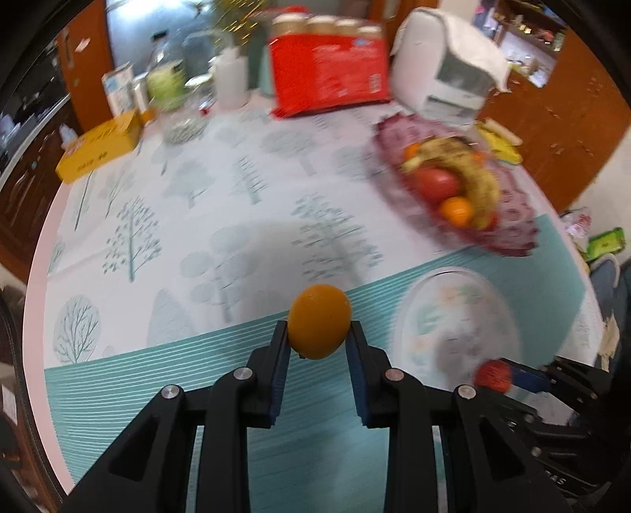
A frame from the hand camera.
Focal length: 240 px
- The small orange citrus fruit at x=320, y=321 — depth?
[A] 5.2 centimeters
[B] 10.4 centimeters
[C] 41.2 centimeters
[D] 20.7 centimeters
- [B] 10.4 centimeters
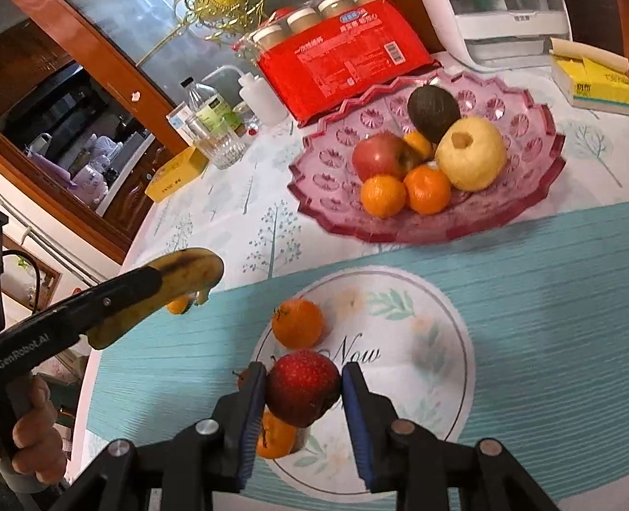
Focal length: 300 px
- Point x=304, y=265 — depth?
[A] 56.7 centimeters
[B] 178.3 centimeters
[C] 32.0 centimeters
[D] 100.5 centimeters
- [C] 32.0 centimeters
